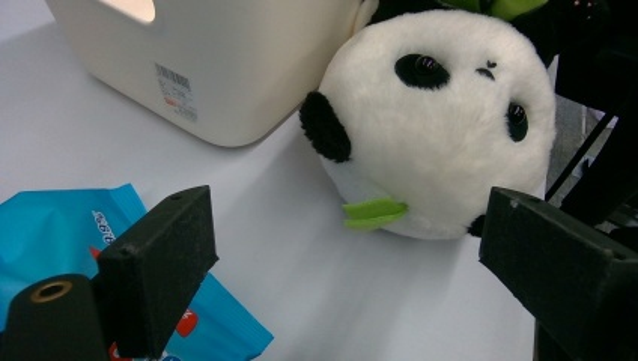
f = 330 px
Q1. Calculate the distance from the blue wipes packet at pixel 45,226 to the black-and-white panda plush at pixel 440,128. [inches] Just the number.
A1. 6.4

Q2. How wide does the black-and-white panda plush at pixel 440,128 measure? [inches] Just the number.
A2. 4.7

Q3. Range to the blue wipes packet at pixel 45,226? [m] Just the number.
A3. 0.120

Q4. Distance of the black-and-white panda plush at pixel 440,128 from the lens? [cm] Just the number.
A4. 14.4

